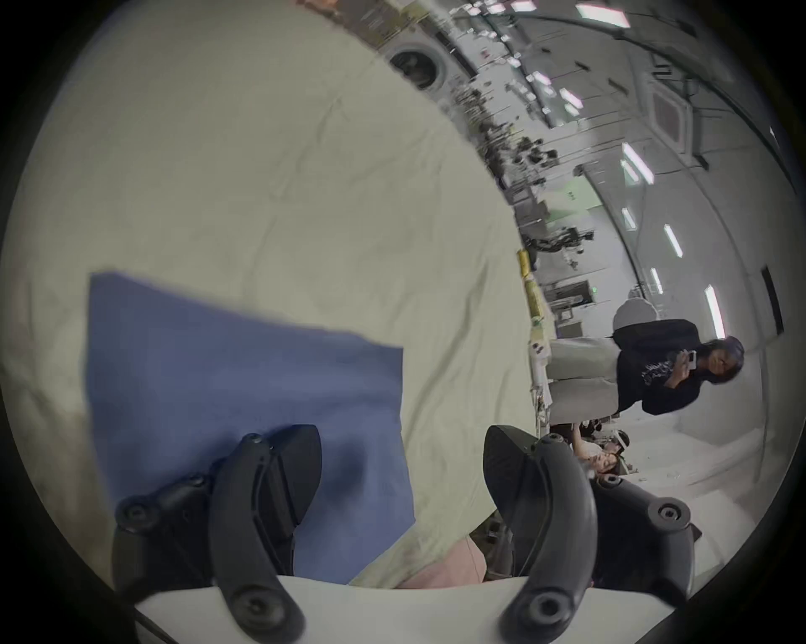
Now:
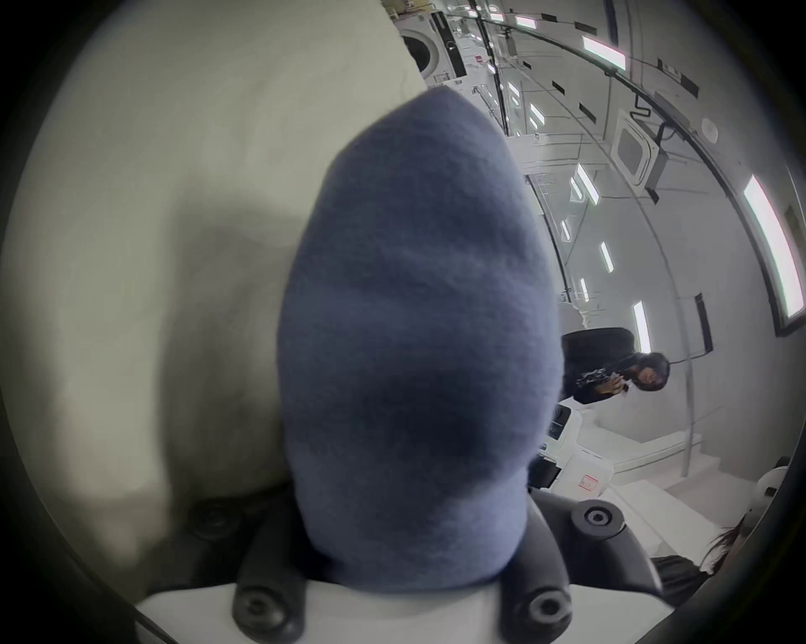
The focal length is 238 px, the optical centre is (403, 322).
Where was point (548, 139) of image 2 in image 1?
[589, 123]
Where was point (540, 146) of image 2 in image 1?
[583, 132]
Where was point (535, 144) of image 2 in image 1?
[578, 131]
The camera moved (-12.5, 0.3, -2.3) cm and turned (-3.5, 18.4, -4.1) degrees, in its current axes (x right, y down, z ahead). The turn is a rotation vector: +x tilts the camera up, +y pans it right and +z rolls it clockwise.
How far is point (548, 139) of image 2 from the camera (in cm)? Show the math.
Same point in image 1: (589, 123)
Lens distortion: too large to triangulate
Depth by eye ≈ 474.1 cm
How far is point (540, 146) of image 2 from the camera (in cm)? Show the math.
Same point in image 1: (583, 132)
Lens distortion: too large to triangulate
Depth by eye ≈ 486.2 cm
